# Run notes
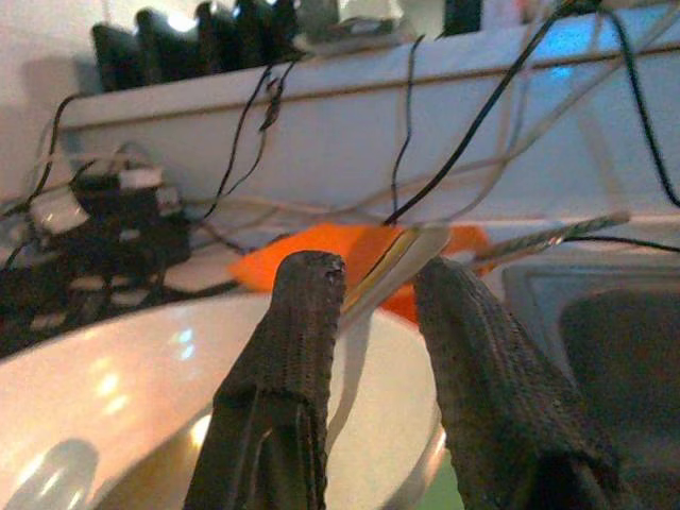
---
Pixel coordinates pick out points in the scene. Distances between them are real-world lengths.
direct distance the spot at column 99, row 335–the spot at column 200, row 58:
55.2 centimetres
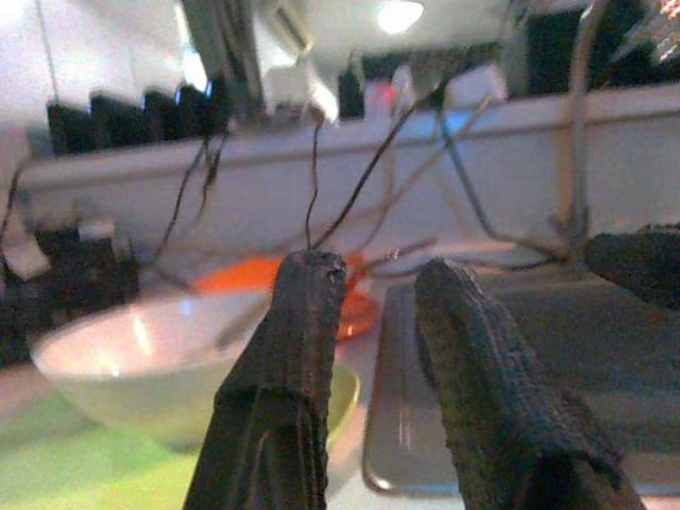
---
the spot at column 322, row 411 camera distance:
6.7 centimetres
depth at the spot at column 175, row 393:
20.8 centimetres
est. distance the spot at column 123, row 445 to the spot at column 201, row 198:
48.8 centimetres
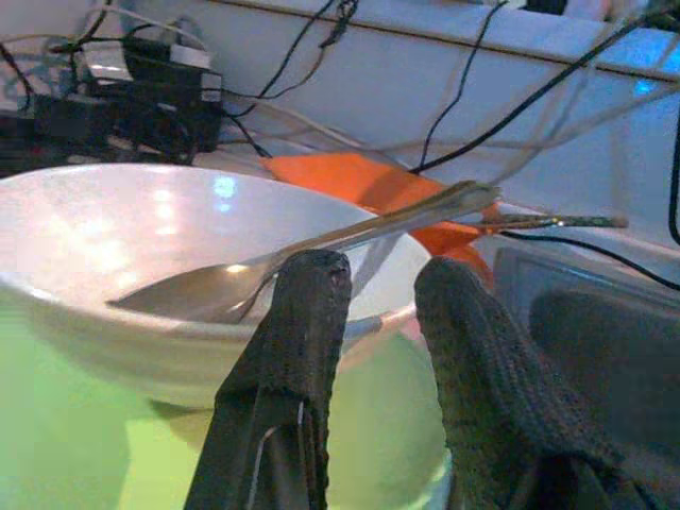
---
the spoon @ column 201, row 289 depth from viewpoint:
19.7 centimetres
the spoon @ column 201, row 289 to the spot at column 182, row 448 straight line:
7.2 centimetres
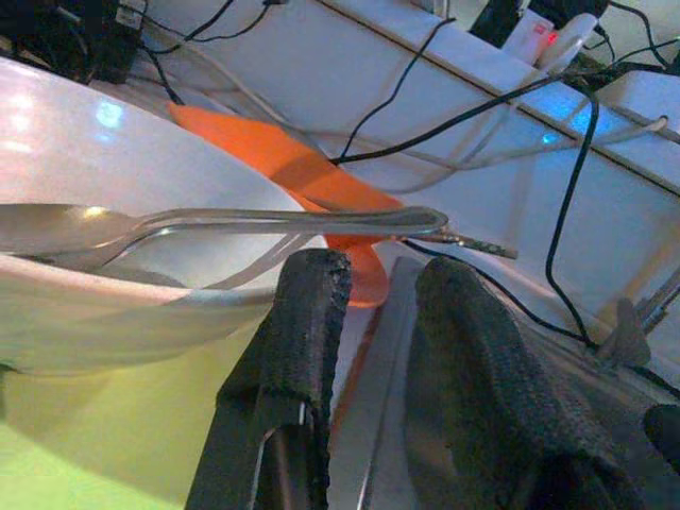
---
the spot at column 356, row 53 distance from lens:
49.4 centimetres
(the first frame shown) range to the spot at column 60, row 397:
16.5 centimetres
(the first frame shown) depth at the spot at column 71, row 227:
52.2 centimetres
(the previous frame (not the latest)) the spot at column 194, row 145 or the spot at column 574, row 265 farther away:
the spot at column 194, row 145
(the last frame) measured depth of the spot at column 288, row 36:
51.1 centimetres
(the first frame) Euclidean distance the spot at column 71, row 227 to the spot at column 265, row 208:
23.7 centimetres
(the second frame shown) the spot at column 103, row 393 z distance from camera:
19.9 centimetres
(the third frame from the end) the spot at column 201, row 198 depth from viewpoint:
68.9 centimetres
